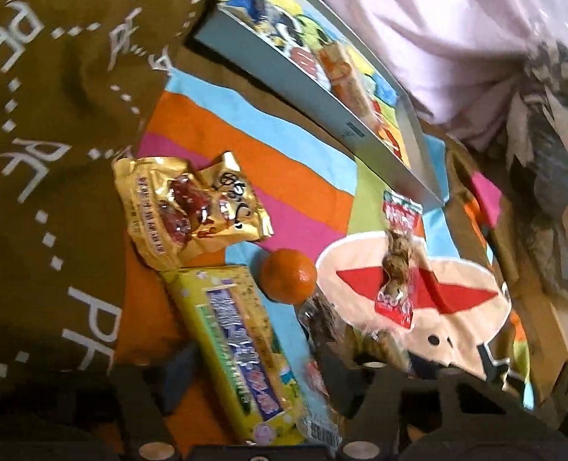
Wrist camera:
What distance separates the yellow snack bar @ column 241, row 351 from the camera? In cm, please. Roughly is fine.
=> 16 cm.
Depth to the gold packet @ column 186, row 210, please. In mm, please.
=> 186 mm.
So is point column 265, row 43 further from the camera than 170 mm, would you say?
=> Yep.
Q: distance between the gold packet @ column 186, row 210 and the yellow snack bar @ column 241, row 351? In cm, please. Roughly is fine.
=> 8 cm.
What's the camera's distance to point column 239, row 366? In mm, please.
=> 149 mm.
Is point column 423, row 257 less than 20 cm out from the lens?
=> Nope.
